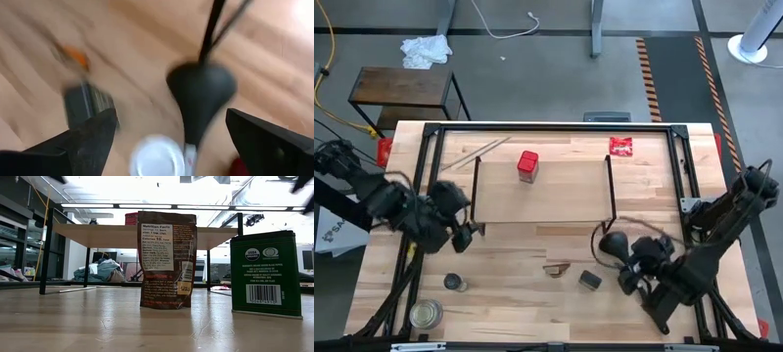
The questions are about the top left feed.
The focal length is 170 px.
(1) For this image, determine the depth of the point at column 32, row 67. Answer in centimeters. Answer in JSON.
Solution: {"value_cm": 29.9}
(2) Depth estimate for the point at column 123, row 109, please. Answer in centimeters. Answer in JSON.
Solution: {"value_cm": 26.3}
(3) Is the white-capped jar @ column 155, row 158 nearer the camera than the point at column 140, row 123 is? Answer in JSON.
Solution: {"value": true}
(4) What's the camera's distance to the point at column 279, row 154? Answer in centimeters. Answer in JSON.
Solution: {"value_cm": 6.7}
(5) How far off is the point at column 91, row 48 from the white-capped jar @ column 155, row 158? Answer in centimeters. Answer in JSON.
Solution: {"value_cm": 23.4}
(6) Depth reading at the point at column 91, row 48? Answer in centimeters. Answer in JSON.
Solution: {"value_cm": 29.8}
